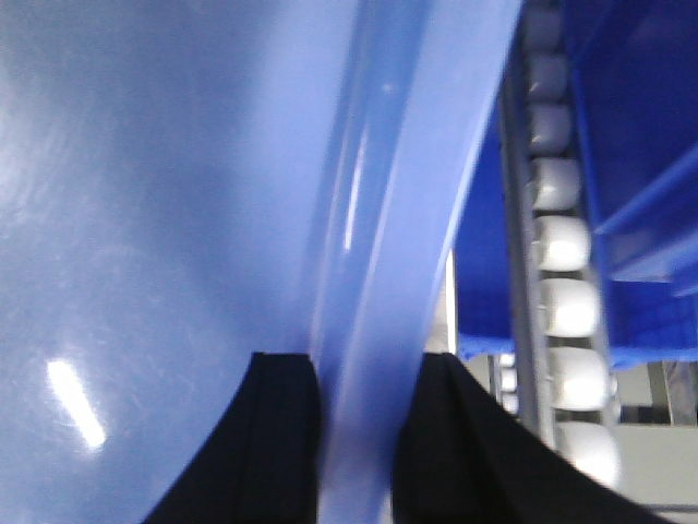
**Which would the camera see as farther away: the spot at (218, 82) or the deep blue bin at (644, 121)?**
the deep blue bin at (644, 121)

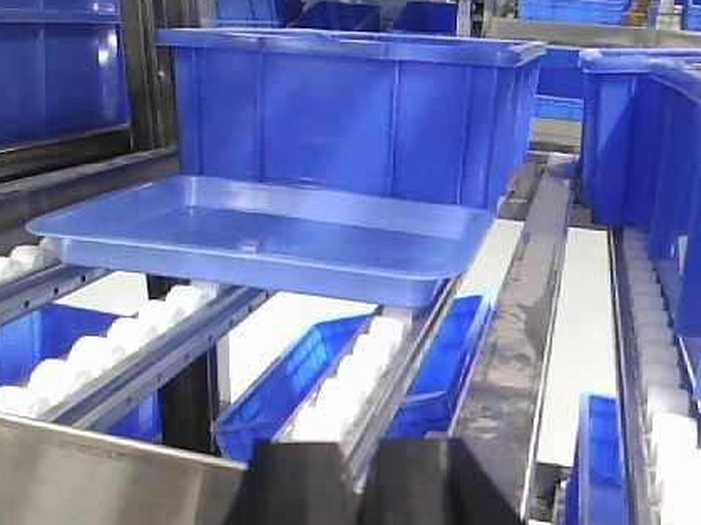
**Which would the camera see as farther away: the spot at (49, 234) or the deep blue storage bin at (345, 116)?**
the deep blue storage bin at (345, 116)

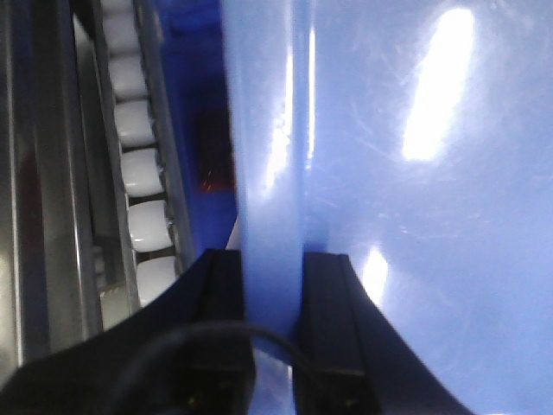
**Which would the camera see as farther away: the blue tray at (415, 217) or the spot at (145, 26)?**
the spot at (145, 26)

